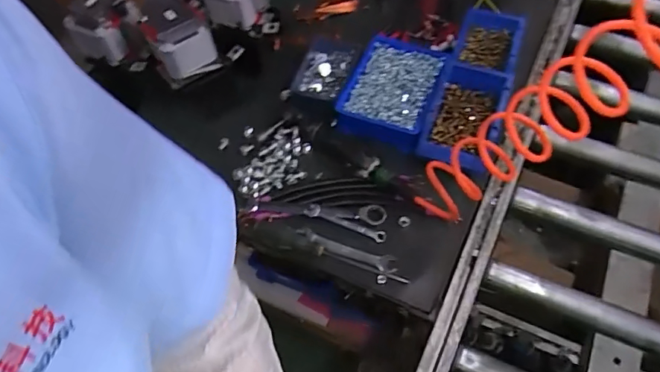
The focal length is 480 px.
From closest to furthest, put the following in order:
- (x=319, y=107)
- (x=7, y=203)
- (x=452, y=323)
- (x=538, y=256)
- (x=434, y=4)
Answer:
(x=7, y=203) < (x=452, y=323) < (x=319, y=107) < (x=434, y=4) < (x=538, y=256)

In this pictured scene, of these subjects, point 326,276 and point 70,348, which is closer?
point 70,348

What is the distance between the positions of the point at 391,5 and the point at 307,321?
69.2cm

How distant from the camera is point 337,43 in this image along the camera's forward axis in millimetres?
904

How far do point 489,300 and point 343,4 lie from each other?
0.654 metres

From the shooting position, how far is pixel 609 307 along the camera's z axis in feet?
2.211

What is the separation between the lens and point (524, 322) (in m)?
0.900

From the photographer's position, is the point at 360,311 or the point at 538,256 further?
the point at 538,256

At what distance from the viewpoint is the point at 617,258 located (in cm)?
93.2

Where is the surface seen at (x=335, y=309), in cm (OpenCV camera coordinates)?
(1.3, 26.6, 101.9)

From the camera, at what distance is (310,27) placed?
0.971m

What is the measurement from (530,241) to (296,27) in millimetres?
772

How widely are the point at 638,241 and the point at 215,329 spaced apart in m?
0.684

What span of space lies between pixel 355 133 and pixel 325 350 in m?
0.678

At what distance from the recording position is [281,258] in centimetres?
73.2

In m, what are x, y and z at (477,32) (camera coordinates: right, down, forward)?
(0.266, -0.274, 0.858)

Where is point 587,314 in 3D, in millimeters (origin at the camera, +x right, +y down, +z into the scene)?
(371, 186, 671)

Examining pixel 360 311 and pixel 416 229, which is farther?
pixel 360 311

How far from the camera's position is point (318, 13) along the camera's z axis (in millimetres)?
966

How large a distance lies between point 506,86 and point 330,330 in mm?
619

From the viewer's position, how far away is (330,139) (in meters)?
0.804

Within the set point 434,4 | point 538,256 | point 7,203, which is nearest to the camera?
point 7,203

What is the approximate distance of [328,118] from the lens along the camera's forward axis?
0.817m
